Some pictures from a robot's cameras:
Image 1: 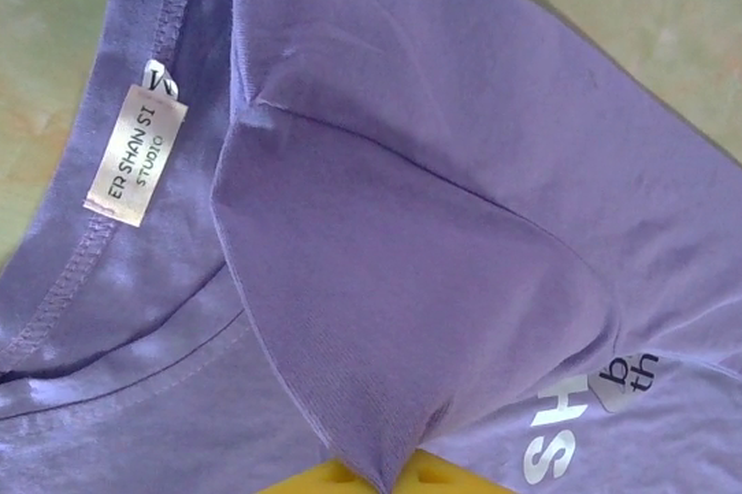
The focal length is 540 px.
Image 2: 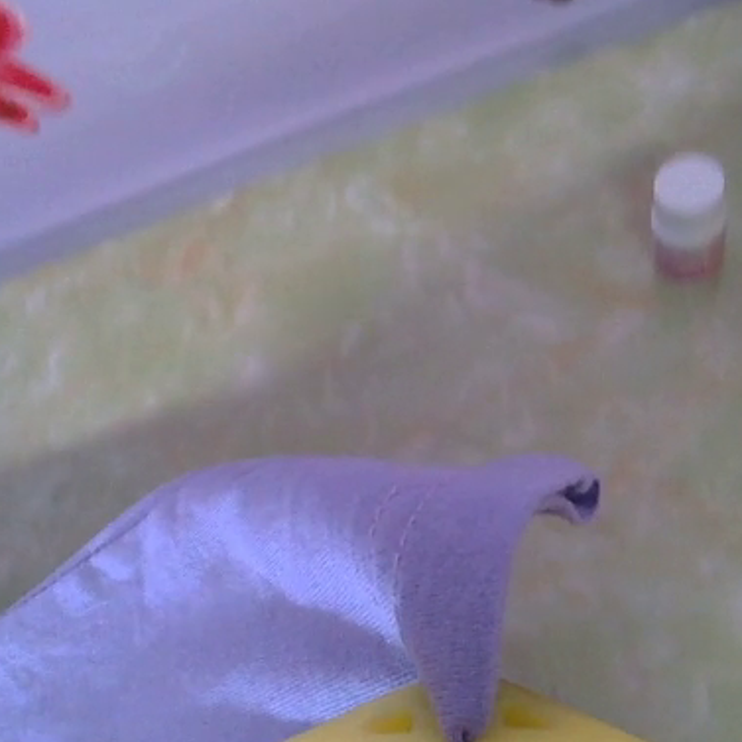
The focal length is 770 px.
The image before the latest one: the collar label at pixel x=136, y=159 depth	0.16 m
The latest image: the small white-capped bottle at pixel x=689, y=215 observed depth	0.28 m
